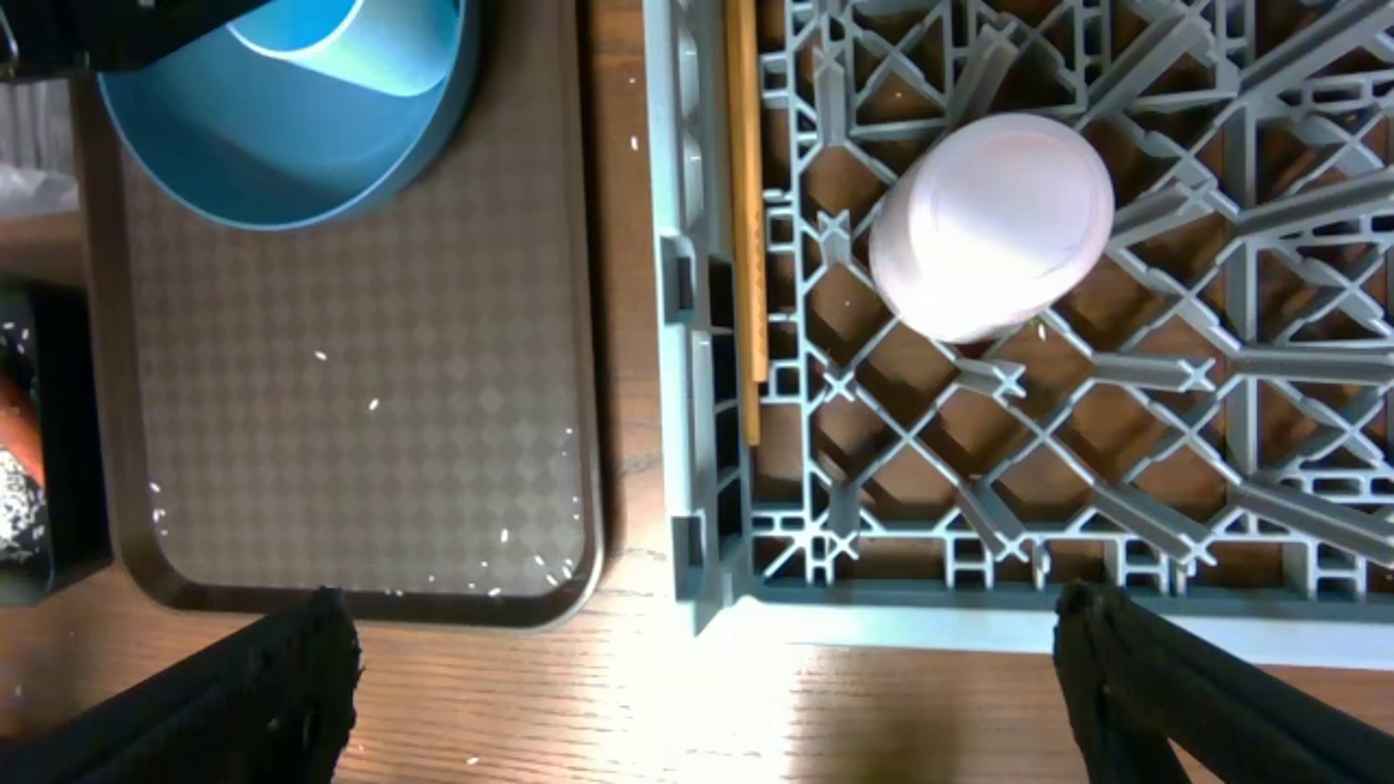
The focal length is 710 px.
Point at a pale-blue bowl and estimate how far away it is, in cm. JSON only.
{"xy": [277, 149], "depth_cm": 37.6}
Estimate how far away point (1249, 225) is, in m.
0.27
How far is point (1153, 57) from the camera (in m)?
0.27
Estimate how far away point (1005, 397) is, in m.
0.30
